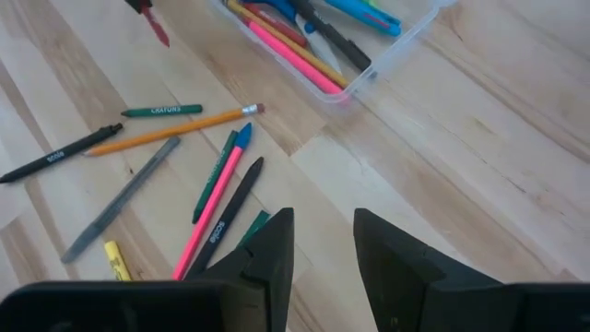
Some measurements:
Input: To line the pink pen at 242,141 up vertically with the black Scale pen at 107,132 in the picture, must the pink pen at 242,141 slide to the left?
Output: yes
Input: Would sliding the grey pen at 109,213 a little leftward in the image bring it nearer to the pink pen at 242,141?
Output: no
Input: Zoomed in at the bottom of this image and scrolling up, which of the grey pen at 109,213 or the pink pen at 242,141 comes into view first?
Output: the grey pen
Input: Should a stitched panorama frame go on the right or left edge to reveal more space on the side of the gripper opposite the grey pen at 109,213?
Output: right
